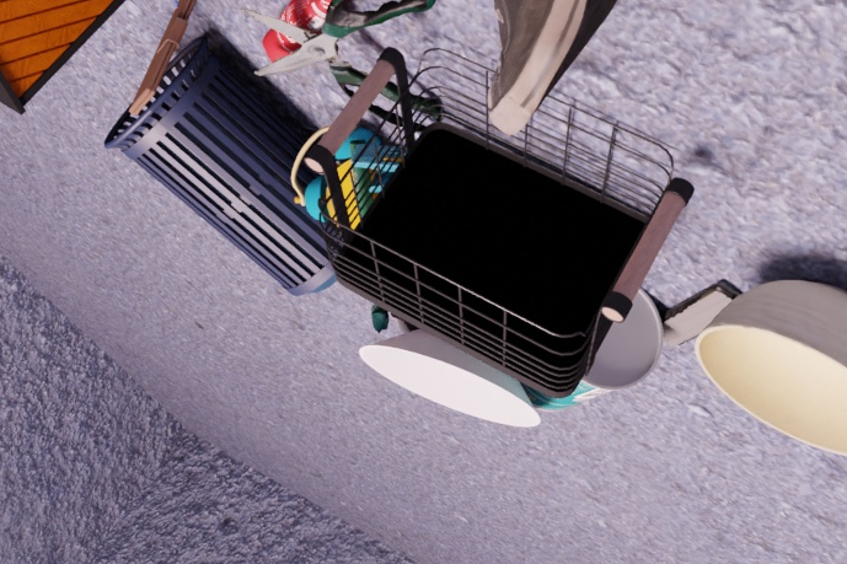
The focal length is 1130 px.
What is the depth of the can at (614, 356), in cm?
100.8
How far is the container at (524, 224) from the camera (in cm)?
80.8
